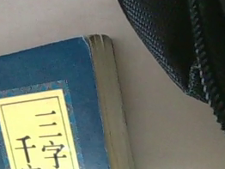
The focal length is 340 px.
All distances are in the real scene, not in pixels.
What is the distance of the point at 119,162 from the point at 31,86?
0.039m

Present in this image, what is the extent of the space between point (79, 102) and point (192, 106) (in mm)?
39

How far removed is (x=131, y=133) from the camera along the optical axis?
12.3cm

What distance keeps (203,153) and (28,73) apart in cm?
6.6

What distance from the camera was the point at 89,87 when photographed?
106mm

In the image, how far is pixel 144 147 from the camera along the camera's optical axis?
122 millimetres

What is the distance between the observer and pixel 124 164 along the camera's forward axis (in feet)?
0.381

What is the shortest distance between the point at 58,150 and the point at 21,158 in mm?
16

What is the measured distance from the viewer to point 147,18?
0.094m

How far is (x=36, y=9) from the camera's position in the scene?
5.06 inches

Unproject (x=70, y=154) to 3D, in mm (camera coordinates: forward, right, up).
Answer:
(111, -14, -24)

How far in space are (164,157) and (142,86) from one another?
0.089ft

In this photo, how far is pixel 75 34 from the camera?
0.125 m

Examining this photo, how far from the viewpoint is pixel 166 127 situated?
119 millimetres

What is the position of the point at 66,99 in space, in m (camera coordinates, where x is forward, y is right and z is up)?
(0.109, -0.015, -0.005)

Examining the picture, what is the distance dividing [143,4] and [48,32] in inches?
1.82

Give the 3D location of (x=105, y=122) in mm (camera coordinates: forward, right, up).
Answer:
(108, -2, -12)

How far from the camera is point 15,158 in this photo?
0.119 metres
